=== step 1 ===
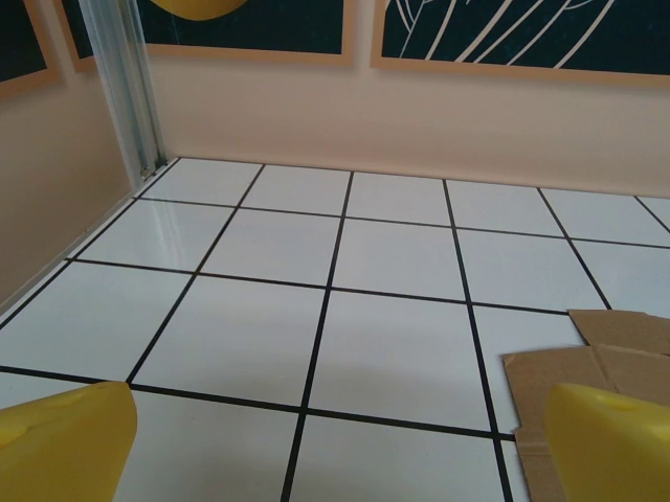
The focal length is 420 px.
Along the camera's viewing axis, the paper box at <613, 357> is 25.2 cm out.
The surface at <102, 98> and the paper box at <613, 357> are 50.7 cm apart.
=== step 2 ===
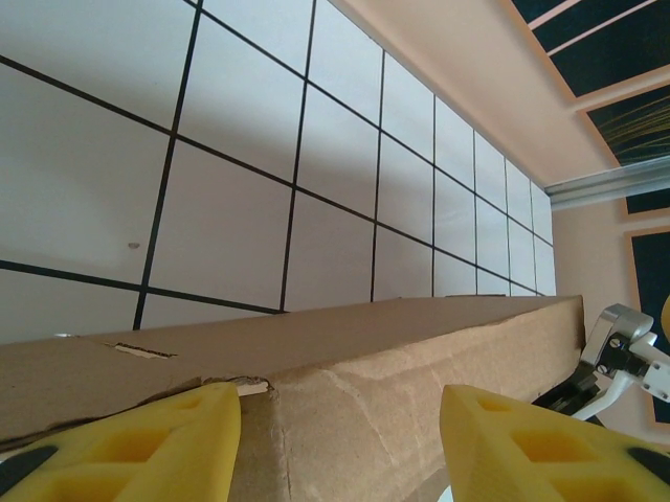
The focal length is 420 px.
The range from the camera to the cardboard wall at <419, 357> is 13.9 cm.
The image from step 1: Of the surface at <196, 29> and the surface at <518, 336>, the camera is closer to the surface at <518, 336>.
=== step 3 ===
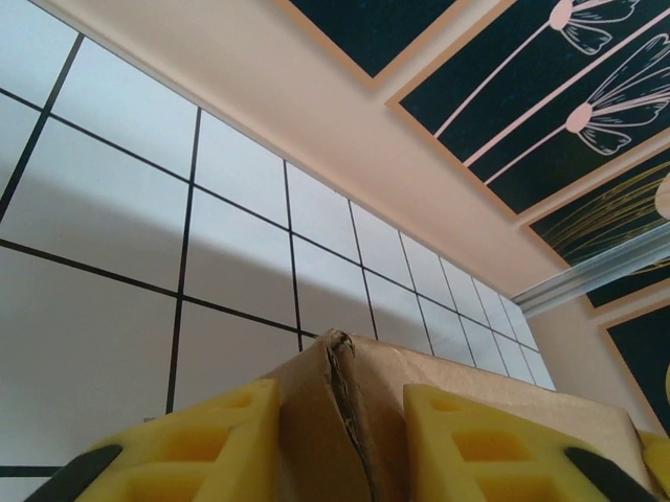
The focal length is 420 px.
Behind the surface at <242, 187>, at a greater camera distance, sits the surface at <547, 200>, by 25.8 cm.
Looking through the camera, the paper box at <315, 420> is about 8.2 cm away.
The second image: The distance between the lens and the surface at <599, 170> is 74.8 cm.
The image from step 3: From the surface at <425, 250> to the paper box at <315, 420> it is 53.4 cm.
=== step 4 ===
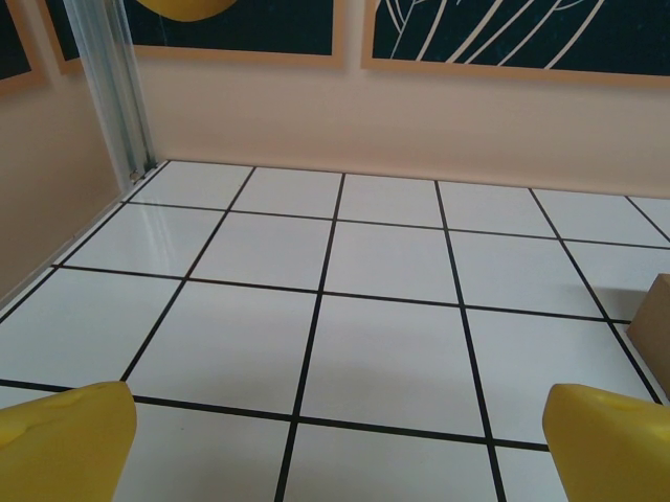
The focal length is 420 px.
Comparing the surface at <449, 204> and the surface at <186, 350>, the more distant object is the surface at <449, 204>.
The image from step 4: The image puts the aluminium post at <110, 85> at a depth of 43.7 cm.
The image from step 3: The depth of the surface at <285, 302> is 32.7 cm.
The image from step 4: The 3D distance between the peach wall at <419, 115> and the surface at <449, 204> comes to 11.3 cm.
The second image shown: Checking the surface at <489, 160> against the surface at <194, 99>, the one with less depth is the surface at <194, 99>.
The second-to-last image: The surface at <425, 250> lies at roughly 59.7 cm from the camera.
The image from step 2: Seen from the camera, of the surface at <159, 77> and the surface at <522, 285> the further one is the surface at <522, 285>.
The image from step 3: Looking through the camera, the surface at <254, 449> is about 6.5 cm away.
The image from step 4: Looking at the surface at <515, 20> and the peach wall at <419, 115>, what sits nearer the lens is the surface at <515, 20>.
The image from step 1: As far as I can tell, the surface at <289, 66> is 44.2 cm from the camera.
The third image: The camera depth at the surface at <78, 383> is 19.4 cm.
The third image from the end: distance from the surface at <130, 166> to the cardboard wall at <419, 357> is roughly 19.9 cm
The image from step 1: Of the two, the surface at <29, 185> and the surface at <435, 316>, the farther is the surface at <29, 185>.
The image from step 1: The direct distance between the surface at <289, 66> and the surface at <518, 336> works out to 35.1 cm.
